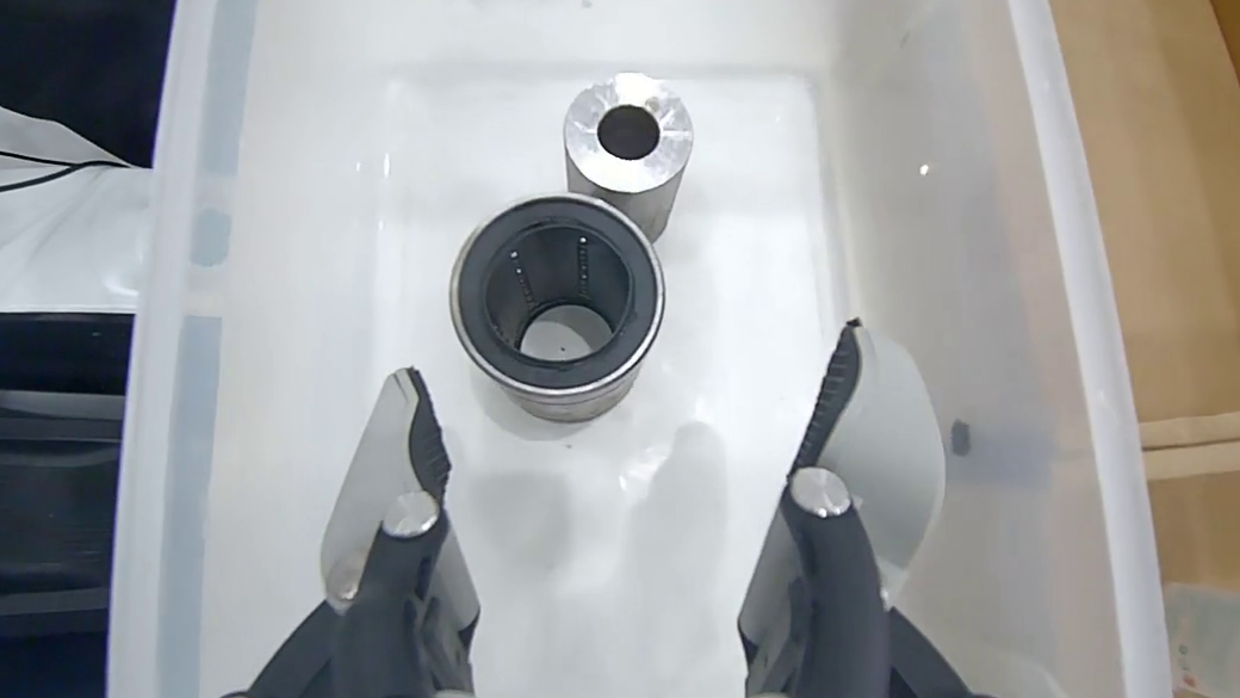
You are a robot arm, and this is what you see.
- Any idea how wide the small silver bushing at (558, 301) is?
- 5.2 centimeters.
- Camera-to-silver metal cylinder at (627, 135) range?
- 17.0 centimeters.
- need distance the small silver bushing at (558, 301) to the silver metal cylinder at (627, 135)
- 5.9 centimeters.
